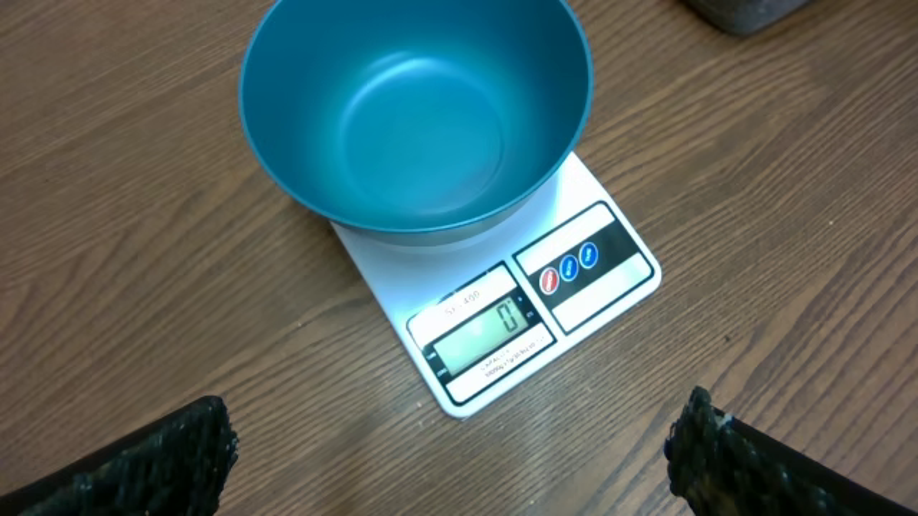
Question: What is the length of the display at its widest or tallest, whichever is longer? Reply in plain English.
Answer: 51 mm or so.

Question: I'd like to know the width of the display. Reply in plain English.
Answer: Looks like 20 mm.

